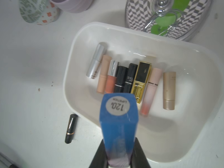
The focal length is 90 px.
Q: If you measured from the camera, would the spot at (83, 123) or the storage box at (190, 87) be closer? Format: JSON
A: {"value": "storage box at (190, 87)"}
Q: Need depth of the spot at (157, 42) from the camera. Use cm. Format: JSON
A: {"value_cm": 14.0}
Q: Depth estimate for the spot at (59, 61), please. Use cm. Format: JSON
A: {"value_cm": 29.4}
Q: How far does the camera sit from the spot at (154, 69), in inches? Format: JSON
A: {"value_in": 7.0}
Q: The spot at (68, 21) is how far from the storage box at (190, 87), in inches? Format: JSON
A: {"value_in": 13.3}
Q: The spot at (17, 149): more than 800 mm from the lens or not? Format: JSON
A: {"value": false}
